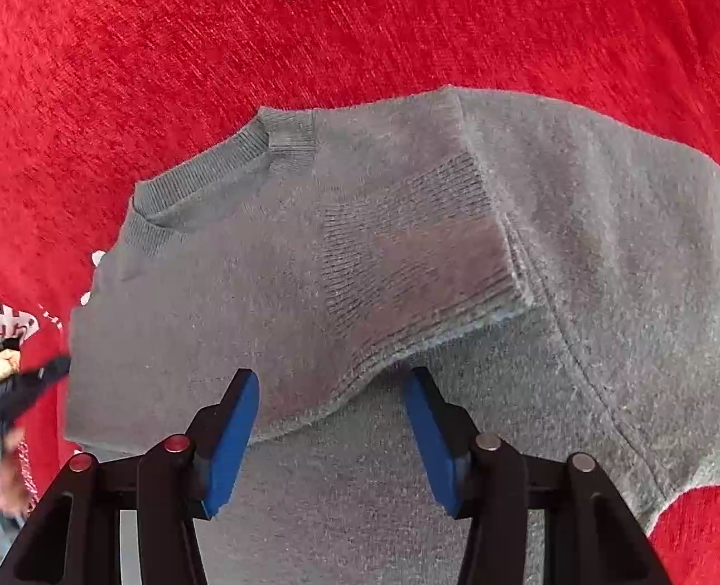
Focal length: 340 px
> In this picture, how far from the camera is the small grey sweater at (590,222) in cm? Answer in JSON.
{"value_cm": 9.8}
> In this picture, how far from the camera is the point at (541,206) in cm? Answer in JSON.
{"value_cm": 10.8}
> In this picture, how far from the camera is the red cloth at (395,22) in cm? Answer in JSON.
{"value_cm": 13.5}
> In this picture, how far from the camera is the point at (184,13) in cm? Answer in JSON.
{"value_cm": 11.6}
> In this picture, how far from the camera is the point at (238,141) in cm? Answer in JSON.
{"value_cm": 17.9}
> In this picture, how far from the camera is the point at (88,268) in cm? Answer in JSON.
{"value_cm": 28.6}
